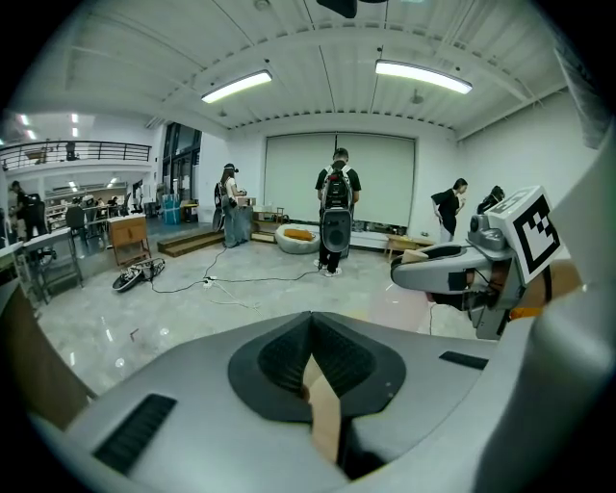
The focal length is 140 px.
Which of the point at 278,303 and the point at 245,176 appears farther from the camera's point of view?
the point at 245,176

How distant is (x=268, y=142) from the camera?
3331mm

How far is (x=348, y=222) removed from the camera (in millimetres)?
1501

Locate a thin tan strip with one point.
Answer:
(322, 408)

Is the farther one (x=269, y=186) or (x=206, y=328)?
(x=269, y=186)

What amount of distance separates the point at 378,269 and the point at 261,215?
2986mm

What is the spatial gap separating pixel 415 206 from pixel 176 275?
4.453 m

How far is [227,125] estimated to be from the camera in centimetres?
293.0

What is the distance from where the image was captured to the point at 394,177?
2.828 metres

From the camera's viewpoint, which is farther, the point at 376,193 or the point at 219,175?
the point at 219,175

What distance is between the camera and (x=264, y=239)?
3.317 m

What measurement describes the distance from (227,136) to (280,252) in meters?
3.735

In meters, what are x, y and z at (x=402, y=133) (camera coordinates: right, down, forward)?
(2.038, -2.395, 2.354)

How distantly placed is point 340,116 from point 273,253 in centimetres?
329.7

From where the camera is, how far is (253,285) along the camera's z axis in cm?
157.7

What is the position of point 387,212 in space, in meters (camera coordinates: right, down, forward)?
(1.811, -0.728, 3.058)

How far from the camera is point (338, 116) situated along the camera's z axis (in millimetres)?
2572

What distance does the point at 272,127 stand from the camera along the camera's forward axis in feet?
9.735
